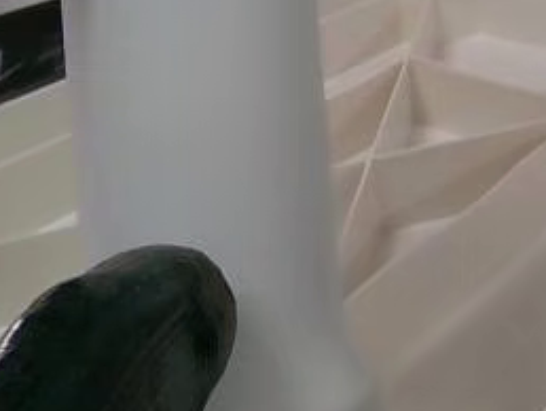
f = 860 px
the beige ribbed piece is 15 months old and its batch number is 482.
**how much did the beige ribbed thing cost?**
can't tell its price from the photo.

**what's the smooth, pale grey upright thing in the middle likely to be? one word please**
leg

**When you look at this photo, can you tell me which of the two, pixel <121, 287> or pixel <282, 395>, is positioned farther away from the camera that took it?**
Pixel <282, 395>.

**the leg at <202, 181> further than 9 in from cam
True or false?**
False.

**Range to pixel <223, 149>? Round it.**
About 4 in.

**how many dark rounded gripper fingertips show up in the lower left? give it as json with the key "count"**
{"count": 1}

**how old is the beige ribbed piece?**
it's 15 months old.

